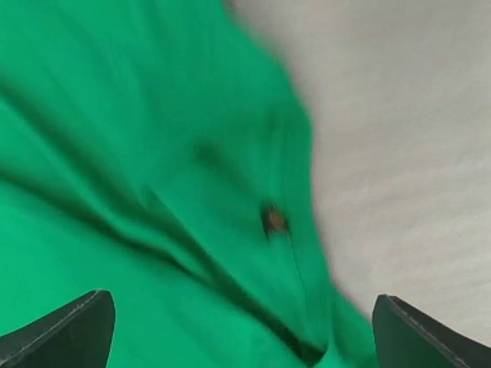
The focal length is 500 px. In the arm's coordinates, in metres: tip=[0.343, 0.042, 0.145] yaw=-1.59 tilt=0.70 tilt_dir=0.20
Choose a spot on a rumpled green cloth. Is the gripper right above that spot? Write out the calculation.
Rumpled green cloth: at (31, 194)
Going straight down, the gripper lands at: (286, 232)
Offset right in the picture ≈ -0.148 m
Offset up in the picture ≈ 0.018 m
Picture right, in the arm's axes = (cos(yaw), sin(yaw)) = (cos(-1.59), sin(-1.59)) = (-0.019, -1.000)
Picture up, in the arm's axes = (-sin(yaw), cos(yaw)) = (1.000, -0.019)
Move = offset right × picture right + offset up × picture up = -0.148 × (-0.019, -1.000) + 0.018 × (1.000, -0.019) = (0.021, 0.148) m
Target = tip + move = (0.343, 0.042) + (0.021, 0.148) = (0.364, 0.190) m
Distance to move = √(0.021² + 0.148²) = 0.149 m
Lined up (within 0.02 m)? 0.149 ≥ 0.02, so no
